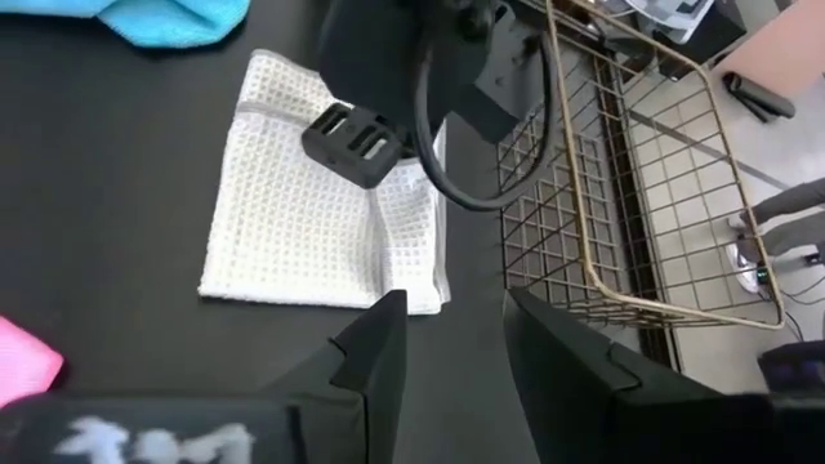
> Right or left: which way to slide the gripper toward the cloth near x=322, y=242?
left
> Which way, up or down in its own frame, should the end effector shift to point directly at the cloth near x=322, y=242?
down
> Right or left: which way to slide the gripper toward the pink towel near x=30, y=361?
left
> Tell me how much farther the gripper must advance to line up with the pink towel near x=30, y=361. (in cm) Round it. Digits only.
8
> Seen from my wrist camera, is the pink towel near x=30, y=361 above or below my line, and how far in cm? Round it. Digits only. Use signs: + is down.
8
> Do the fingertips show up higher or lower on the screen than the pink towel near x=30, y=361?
higher
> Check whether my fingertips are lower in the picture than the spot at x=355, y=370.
no
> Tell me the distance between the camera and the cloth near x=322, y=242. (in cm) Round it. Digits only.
31
